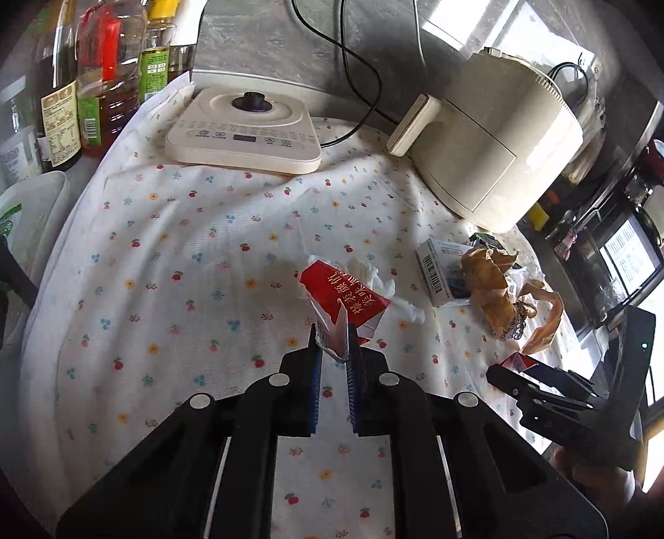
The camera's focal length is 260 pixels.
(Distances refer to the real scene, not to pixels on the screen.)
Straight-line distance, the point at (128,321) to the point at (298,458)? Round it.
They're about 13 cm apart.
Relative to the camera, is the point at (472,382) nearer than the point at (140,287)? True or false?
False
How far are the point at (472,382) and the point at (287,120) from each other? Round it.
Around 36 cm, point to point.
What's the camera's distance to the point at (128,321)? Round it.
Somewhere near 12 cm.
camera to the point at (287,120) distance pls
Round it.
Roughly 29 cm from the viewpoint.
What's the 3D distance the point at (140,287) to the point at (207,299)? Round it.
Estimated: 5 cm.
